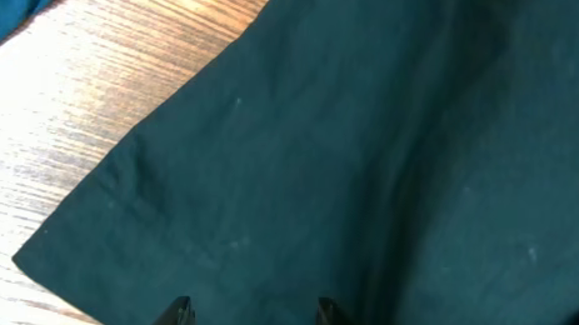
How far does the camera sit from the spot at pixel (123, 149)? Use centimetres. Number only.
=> 16.7
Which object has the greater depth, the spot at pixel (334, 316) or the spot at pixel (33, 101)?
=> spot at pixel (33, 101)
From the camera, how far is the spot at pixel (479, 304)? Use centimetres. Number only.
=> 23.0
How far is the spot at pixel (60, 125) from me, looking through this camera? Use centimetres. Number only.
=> 16.4
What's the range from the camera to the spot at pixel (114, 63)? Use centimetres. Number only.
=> 16.9
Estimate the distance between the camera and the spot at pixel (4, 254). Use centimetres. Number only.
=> 16.0
